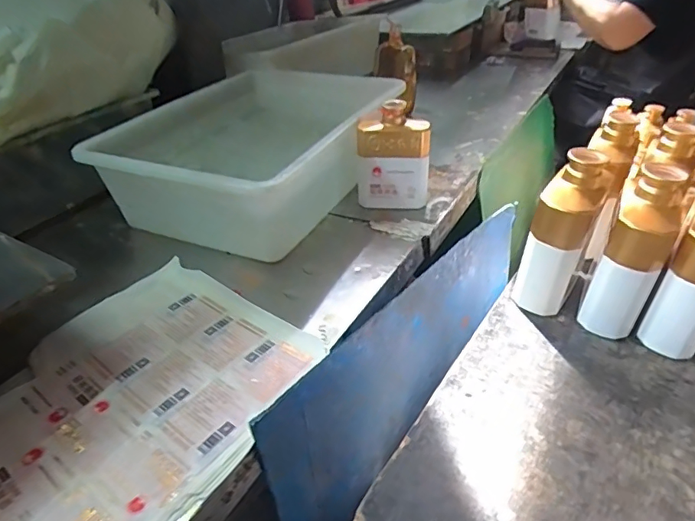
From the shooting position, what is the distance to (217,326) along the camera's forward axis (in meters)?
0.585

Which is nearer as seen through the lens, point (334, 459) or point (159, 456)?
point (159, 456)

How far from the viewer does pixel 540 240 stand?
1.658 ft

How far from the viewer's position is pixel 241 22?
37.11 inches

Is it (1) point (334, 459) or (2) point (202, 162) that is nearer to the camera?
(1) point (334, 459)

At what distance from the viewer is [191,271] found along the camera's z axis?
65.9 centimetres

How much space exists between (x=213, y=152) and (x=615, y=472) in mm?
689

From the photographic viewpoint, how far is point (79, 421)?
0.487 m

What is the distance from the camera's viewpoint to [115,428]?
47.7 cm

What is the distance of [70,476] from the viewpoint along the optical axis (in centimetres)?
43.8

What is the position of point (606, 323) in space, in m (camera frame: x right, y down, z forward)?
(0.270, 0.066, 0.510)

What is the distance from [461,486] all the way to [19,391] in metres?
0.448

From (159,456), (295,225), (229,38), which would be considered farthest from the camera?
(229,38)

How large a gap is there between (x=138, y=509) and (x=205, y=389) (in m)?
0.129

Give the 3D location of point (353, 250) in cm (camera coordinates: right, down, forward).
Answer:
(0.8, -1.4, 71.4)

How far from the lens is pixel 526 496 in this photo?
1.250 feet

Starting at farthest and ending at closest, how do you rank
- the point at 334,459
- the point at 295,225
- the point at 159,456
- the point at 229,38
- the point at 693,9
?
1. the point at 693,9
2. the point at 229,38
3. the point at 295,225
4. the point at 334,459
5. the point at 159,456

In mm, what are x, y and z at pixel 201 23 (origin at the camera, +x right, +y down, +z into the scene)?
(-258, -419, 864)

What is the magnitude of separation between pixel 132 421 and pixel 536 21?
150.6cm

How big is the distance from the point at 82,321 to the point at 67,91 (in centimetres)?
28.4

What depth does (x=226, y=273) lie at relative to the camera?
0.669 meters

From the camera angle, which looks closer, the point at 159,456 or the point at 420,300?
the point at 159,456

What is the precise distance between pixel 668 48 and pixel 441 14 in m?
0.621
